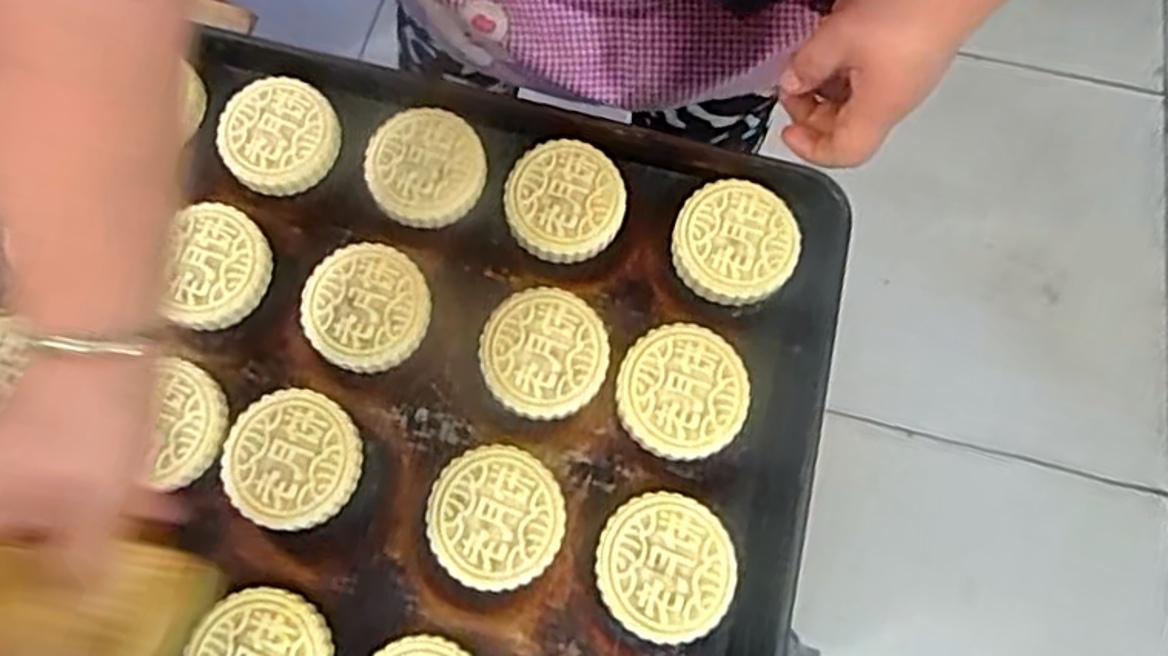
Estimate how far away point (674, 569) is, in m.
0.454
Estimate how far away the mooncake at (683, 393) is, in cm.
50.0
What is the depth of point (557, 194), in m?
0.529
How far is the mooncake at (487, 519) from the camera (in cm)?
48.1
